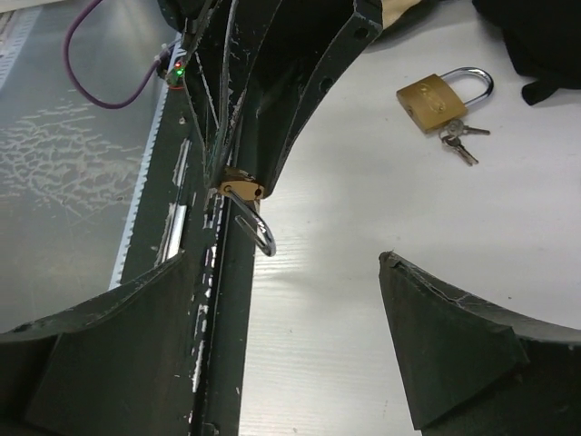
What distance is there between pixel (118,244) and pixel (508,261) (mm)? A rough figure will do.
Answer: 421 millimetres.
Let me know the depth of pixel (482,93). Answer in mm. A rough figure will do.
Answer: 402 millimetres.
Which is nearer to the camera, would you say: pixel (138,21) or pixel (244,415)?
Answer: Pixel (244,415).
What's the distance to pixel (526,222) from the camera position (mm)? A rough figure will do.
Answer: 334 millimetres.
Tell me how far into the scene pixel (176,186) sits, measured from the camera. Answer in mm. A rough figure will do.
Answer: 442 millimetres.
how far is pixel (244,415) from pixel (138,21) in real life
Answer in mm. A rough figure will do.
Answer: 646 millimetres.
